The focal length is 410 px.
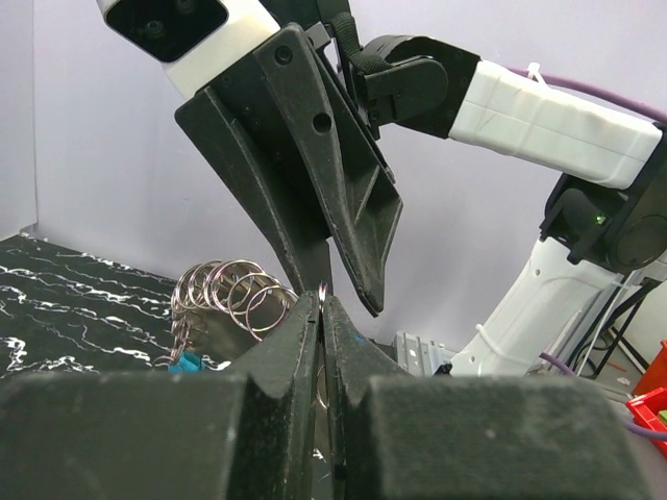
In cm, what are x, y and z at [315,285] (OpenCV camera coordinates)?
(-0.5, 1.4, 17.8)

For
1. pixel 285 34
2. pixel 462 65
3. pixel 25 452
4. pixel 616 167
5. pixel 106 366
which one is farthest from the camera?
pixel 106 366

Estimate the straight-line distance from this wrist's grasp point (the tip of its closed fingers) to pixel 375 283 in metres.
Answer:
0.03

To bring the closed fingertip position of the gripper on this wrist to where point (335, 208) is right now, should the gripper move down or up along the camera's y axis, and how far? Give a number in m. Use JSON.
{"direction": "up", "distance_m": 0.036}

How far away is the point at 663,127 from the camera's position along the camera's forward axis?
1.081 ft

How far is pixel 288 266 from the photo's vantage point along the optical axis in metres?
0.17

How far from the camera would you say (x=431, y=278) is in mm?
743

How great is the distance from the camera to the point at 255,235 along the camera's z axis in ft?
2.40

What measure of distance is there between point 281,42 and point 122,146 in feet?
2.08

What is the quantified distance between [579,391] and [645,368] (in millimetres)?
3232

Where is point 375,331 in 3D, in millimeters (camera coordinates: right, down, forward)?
(98, 153, 800)

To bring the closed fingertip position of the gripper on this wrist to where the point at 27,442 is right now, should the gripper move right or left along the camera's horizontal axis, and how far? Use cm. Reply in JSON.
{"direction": "left", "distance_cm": 2.0}

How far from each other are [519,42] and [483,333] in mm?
415

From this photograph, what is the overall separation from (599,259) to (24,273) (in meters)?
0.80

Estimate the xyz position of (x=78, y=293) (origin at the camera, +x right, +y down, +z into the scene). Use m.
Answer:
(-0.402, 0.065, 0.657)

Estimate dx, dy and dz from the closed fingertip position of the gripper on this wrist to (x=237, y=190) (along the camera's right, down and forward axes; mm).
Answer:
(-38, -47, 36)

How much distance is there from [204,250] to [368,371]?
2.355ft

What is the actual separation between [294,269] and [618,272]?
1.134 ft

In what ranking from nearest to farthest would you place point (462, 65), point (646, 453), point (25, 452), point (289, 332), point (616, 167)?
point (25, 452) → point (289, 332) → point (462, 65) → point (616, 167) → point (646, 453)

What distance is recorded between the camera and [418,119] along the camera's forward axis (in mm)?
280

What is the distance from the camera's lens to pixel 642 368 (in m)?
2.51

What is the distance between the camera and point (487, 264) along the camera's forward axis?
0.72 m

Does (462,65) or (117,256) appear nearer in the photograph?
(462,65)

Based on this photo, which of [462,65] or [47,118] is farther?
[47,118]

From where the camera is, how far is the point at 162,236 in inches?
29.84

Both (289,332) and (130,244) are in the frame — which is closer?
(289,332)

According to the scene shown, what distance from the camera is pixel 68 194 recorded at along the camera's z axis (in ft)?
2.49
